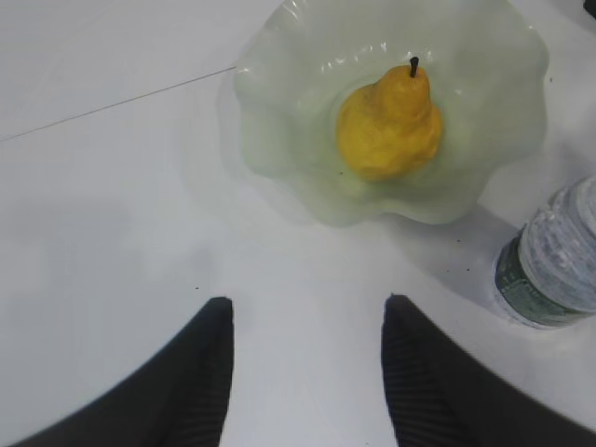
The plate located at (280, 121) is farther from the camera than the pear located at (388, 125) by 6.7 cm.
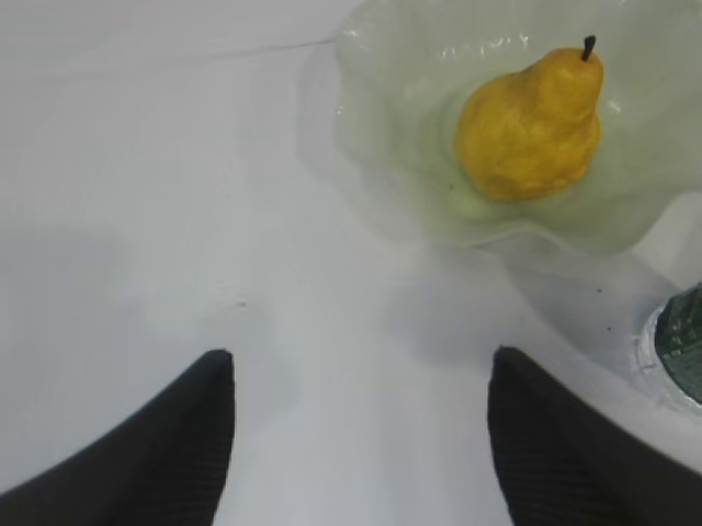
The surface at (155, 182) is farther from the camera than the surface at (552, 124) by 8.2 cm.
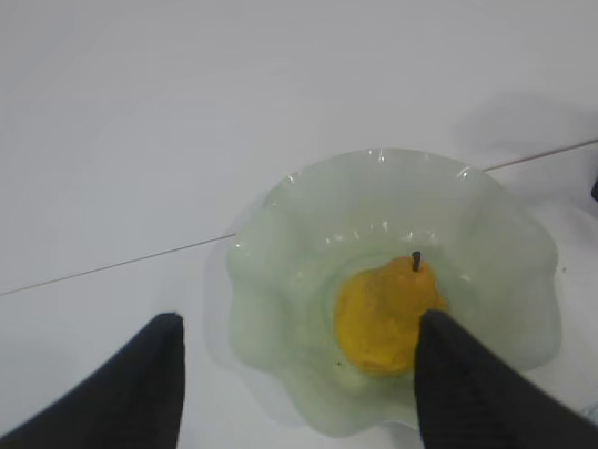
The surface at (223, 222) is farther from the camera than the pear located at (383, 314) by 14.4 cm.
